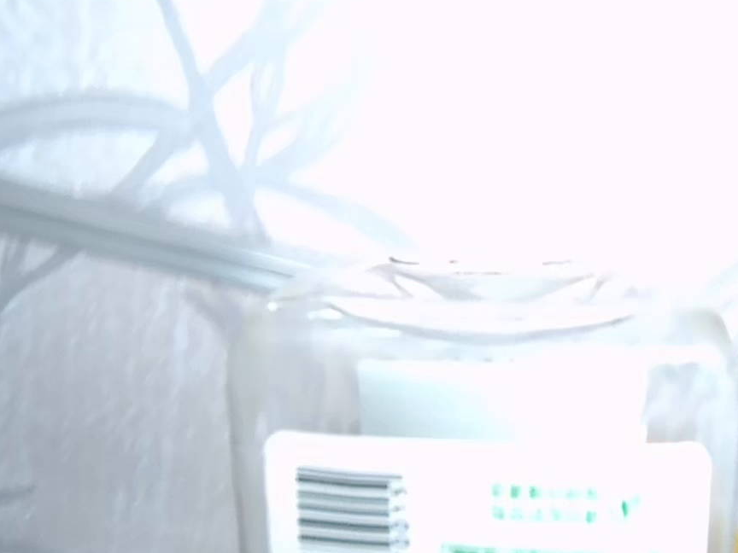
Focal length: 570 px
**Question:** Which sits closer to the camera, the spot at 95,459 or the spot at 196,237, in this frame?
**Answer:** spot at 196,237

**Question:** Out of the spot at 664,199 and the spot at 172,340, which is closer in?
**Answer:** spot at 664,199

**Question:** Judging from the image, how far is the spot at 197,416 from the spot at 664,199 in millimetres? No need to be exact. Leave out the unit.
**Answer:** 480

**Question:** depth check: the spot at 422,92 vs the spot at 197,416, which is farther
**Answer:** spot at 197,416

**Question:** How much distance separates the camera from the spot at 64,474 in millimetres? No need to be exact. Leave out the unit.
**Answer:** 634

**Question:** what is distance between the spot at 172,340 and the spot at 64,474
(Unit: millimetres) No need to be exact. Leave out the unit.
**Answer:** 184

